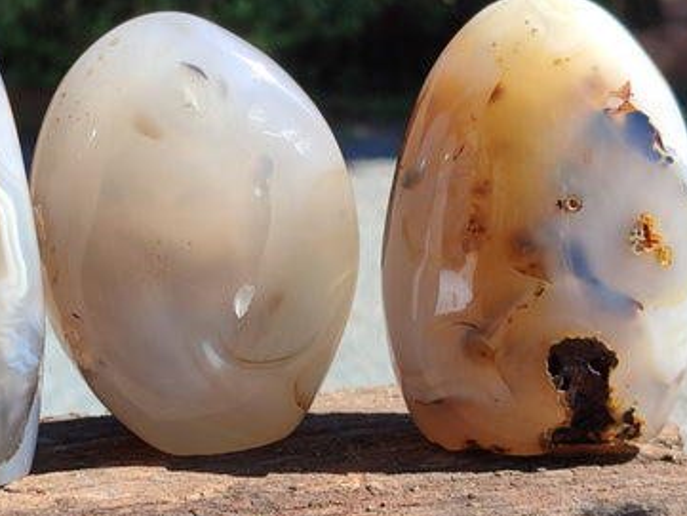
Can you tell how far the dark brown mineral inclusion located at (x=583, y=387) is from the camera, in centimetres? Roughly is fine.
About 43 centimetres.

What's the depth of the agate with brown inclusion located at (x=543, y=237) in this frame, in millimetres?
About 419 millimetres.

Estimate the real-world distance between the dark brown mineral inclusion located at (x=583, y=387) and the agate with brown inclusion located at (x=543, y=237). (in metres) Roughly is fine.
About 0.04 metres.

